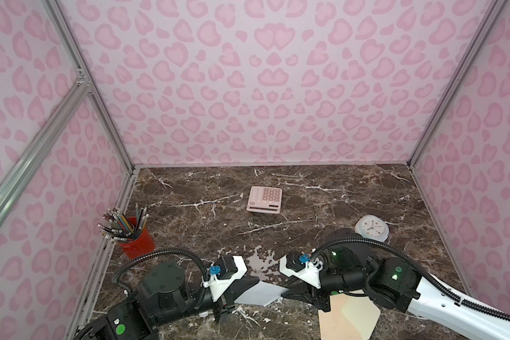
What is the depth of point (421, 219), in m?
1.059
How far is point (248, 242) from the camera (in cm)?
100.2
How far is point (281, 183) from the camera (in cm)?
116.7
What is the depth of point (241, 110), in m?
1.079
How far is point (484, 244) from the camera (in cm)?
90.5
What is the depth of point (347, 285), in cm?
58.2
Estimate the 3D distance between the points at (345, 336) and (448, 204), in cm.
61.7
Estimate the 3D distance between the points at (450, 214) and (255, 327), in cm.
79.1
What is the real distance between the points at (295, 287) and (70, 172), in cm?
75.3
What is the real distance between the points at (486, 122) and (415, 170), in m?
0.397
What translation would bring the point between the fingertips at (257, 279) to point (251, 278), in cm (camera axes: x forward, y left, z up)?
-1.7, 1.3, 0.7
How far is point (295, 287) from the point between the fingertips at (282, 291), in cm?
5.7
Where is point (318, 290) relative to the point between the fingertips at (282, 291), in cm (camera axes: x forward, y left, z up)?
-7.9, -6.4, 2.9
